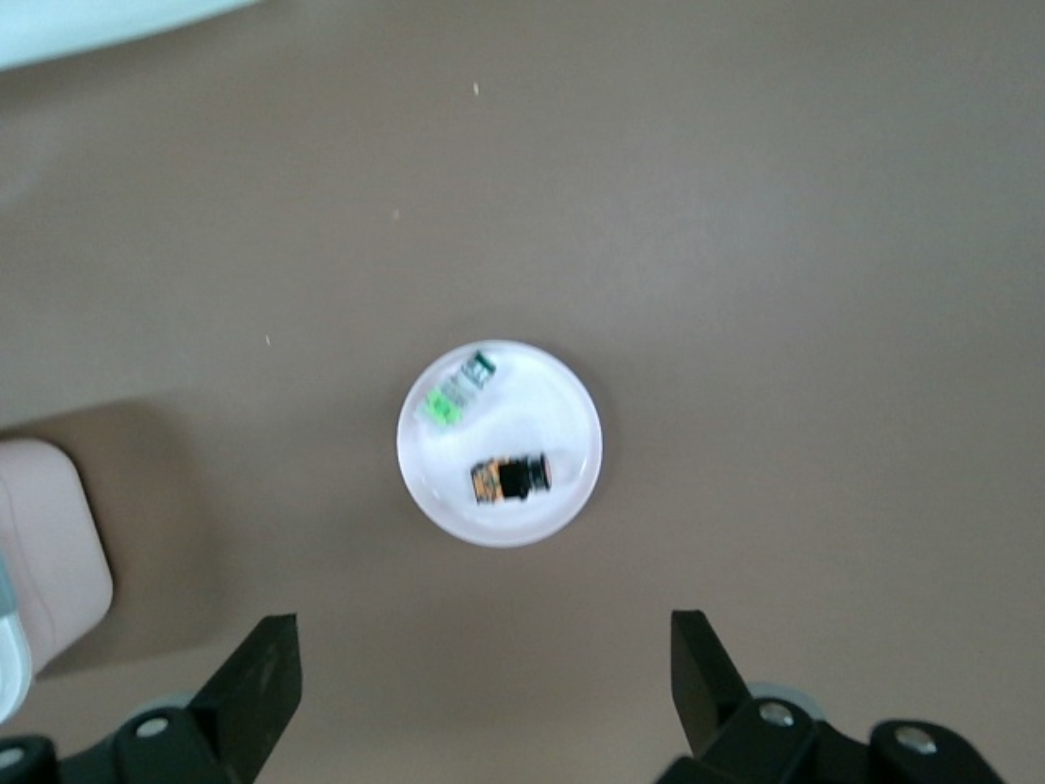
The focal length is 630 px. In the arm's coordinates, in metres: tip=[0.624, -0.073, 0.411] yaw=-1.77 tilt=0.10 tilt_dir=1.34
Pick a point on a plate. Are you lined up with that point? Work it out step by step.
Plate: at (534, 409)
Where the gripper would land: (554, 409)
Offset right in the image: about -0.018 m
Offset up in the image: about -0.001 m
Image right, in the arm's axes = (cos(yaw), sin(yaw)) = (cos(-1.77), sin(-1.77)) = (-0.198, -0.980)
Image up, in the arm's axes = (-sin(yaw), cos(yaw)) = (0.980, -0.198)
Move = offset right * image right + offset up * image up = -0.018 * (-0.198, -0.980) + (-0.001) * (0.980, -0.198) = (0.003, 0.018) m
Goal = tip + move = (0.624, -0.073) + (0.003, 0.018) = (0.627, -0.055) m
Length of the move = sqrt(0.003^2 + 0.018^2) = 0.018 m
Lined up (within 0.02 m)? 0.018 < 0.02, so yes
